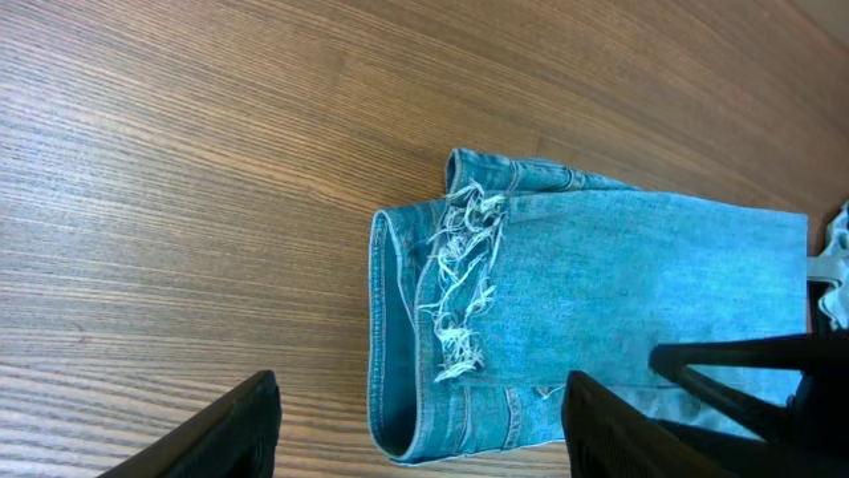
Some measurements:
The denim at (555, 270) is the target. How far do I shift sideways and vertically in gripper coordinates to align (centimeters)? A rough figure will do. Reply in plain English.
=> The in-plane displacement from the gripper axis to the denim at (555, 270) amounts to 9cm to the right and 7cm down.
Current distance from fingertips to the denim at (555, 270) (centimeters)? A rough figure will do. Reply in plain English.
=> Right now, the denim at (555, 270) is 21cm from the gripper tips.
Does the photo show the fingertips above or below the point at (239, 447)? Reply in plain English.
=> The fingertips appear above the point at (239, 447) in the photo.
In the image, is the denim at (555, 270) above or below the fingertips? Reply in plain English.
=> The denim at (555, 270) appears above the fingertips in the image.
